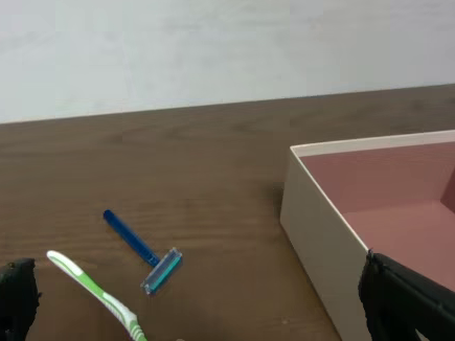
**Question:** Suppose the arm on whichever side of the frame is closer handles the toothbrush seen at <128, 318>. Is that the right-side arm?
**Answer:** no

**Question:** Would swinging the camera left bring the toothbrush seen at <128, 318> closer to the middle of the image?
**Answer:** yes

